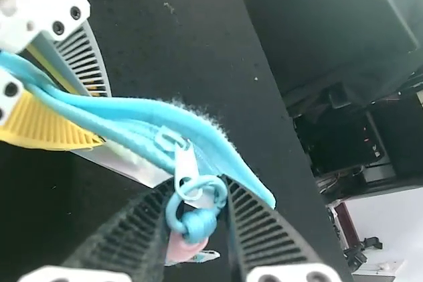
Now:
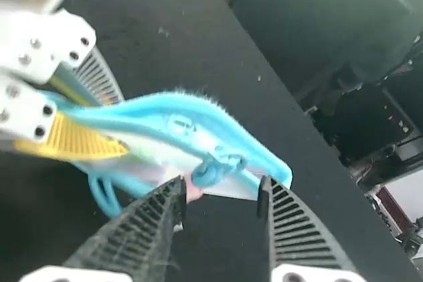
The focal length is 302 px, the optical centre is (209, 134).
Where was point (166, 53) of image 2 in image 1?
[168, 30]
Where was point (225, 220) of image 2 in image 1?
hidden
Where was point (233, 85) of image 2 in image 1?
[228, 80]
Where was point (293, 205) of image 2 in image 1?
on the gripper
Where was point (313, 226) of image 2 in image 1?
on the gripper
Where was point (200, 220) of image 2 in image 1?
hidden
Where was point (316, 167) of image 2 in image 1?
[292, 181]
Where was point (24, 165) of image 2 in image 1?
out of view
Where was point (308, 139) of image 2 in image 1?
[290, 152]
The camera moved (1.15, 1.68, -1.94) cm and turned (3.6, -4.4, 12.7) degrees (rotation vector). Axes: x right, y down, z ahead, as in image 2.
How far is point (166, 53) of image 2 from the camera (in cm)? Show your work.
In image 1: (168, 30)
Lens distortion: small
With the camera's turn undone = (168, 30) rotated by (-3.6, 4.4, -12.7) degrees = (173, 60)
Disparity in x = 173 − 166 = 7 px, too small to triangulate
Estimated depth ≈ 45.8 cm
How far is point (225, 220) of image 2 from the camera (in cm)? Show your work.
In image 1: hidden, so can't triangulate
Estimated depth ≈ 36.1 cm
